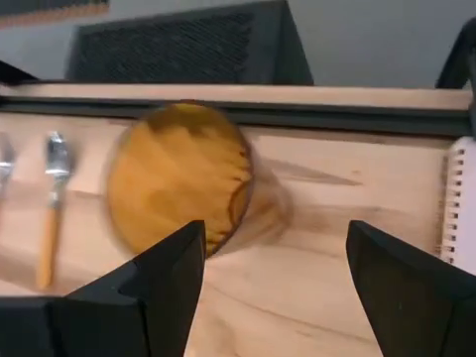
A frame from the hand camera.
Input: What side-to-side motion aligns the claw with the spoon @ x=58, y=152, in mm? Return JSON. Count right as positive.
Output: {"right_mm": -251}
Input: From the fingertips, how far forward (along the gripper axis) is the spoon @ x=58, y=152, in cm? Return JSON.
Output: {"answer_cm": 29.3}
